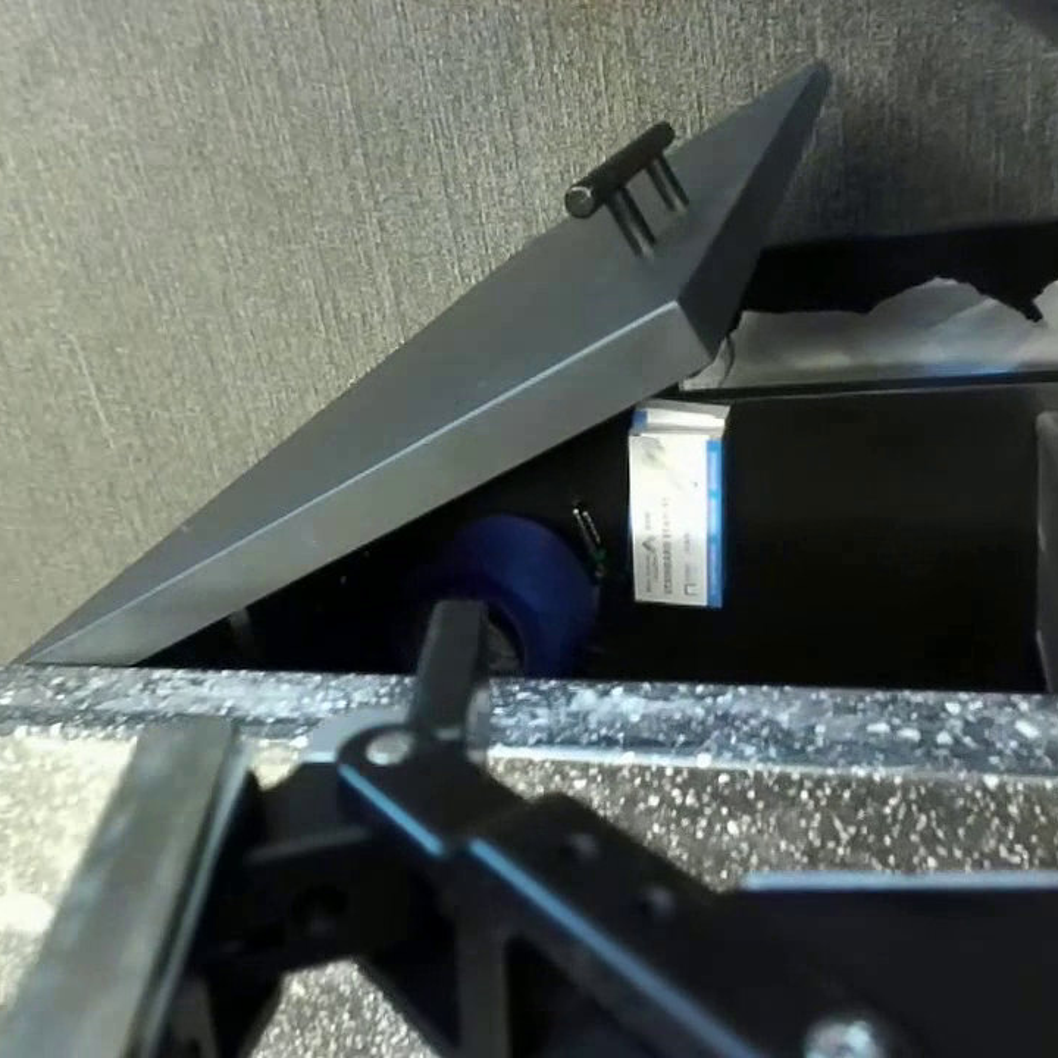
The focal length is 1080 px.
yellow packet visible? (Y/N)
N.
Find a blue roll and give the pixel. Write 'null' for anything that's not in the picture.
<545, 589>
